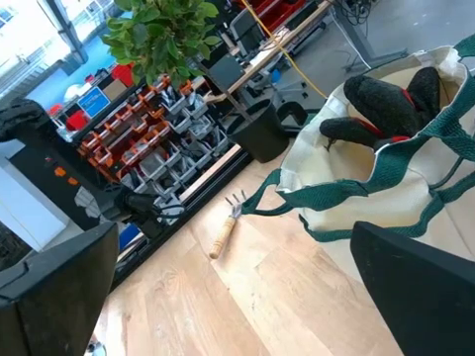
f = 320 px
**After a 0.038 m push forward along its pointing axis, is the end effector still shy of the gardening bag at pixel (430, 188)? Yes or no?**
Yes.

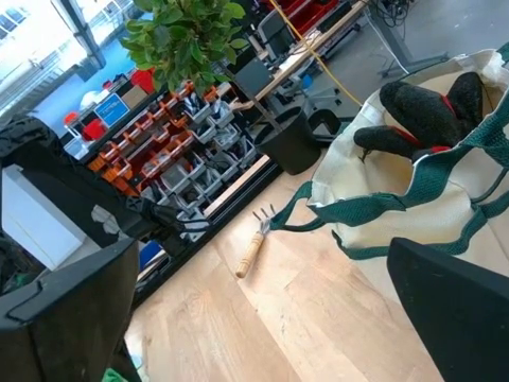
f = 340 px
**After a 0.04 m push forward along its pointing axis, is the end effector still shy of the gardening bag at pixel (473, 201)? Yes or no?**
Yes.

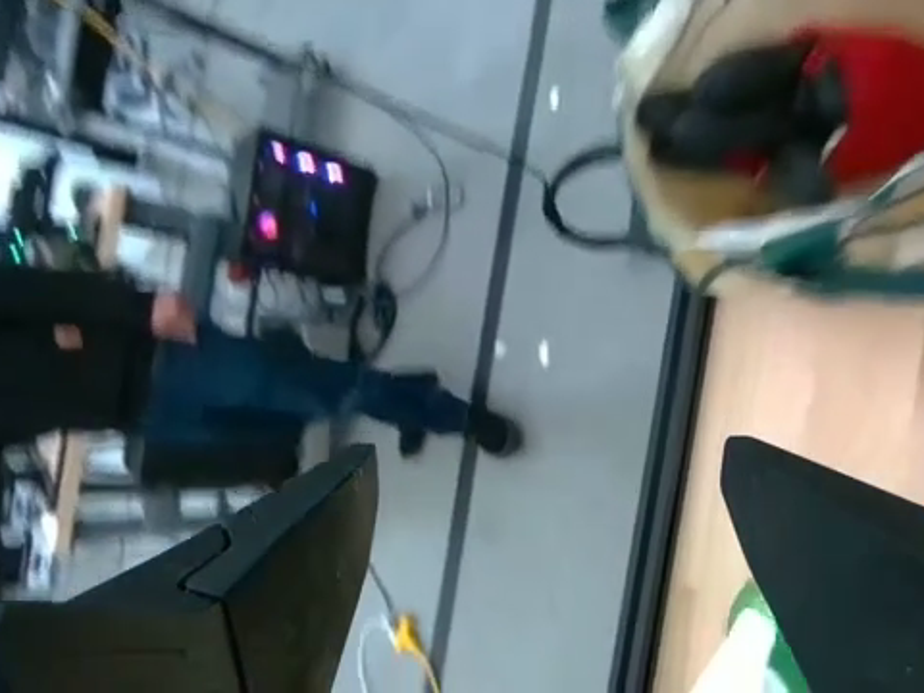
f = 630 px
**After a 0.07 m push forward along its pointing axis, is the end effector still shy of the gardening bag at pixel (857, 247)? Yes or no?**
Yes.

